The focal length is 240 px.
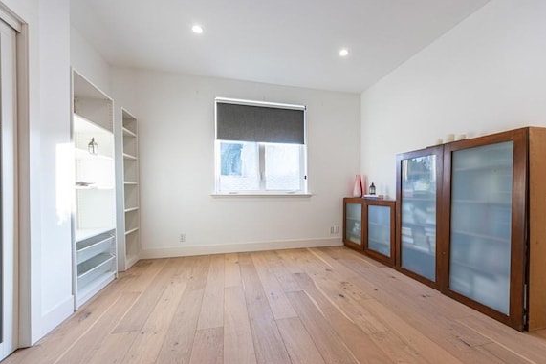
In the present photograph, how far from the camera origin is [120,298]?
7.12 feet

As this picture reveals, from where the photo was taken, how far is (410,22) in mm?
2303

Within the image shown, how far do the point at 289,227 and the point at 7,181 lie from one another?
3.02 meters

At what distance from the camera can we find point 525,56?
1.77 m

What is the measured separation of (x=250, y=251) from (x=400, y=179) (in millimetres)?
2329

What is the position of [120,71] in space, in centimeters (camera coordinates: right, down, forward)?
(-204, -149, 334)

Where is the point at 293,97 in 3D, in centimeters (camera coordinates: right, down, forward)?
(34, -135, 381)

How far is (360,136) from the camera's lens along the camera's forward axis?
13.3ft

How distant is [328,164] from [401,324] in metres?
2.66

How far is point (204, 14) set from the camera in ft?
7.49

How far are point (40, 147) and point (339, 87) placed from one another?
3.64 metres

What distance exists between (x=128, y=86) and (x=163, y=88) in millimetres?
439

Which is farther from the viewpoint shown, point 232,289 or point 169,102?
point 169,102

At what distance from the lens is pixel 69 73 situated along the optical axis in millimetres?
1962

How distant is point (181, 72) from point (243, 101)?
0.92 meters

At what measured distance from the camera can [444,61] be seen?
8.15ft

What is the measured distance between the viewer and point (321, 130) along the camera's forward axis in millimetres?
3921

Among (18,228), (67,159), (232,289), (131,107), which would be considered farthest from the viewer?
(131,107)

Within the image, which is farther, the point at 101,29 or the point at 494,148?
the point at 101,29

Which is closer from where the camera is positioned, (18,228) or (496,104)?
(18,228)

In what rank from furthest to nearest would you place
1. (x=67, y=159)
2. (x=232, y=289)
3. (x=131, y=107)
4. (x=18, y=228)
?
1. (x=131, y=107)
2. (x=232, y=289)
3. (x=67, y=159)
4. (x=18, y=228)

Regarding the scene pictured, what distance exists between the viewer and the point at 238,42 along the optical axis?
8.82 ft

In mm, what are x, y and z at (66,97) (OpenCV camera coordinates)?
(-1578, -644, 1924)
